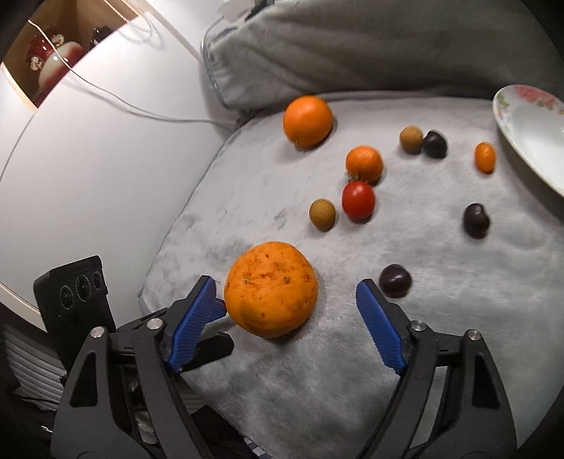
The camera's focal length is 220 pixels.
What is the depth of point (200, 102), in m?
0.391
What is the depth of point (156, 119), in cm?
33.2
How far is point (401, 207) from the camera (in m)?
0.167
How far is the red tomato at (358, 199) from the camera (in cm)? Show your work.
Physical size ≈ 3.3 cm
Edge pixels: (358, 180), (358, 220)
Size in pixels = 220 − 180 = 40 px
Distance = focal length × physical size / size in pixels = 220 × 3.3 / 40 = 18.1 cm
